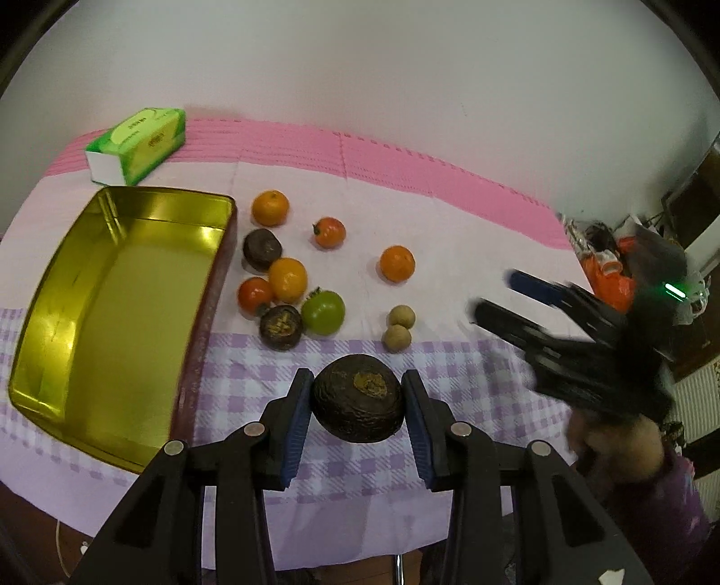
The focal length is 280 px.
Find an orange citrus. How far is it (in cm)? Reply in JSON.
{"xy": [288, 279], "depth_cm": 22.4}
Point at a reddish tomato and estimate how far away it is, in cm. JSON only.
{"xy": [329, 231], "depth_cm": 27.4}
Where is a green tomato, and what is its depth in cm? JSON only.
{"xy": [323, 312], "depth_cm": 22.2}
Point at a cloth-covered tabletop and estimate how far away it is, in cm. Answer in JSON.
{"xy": [450, 224], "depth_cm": 39.4}
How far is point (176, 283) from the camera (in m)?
0.215
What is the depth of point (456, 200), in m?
0.443
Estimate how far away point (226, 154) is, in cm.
32.4
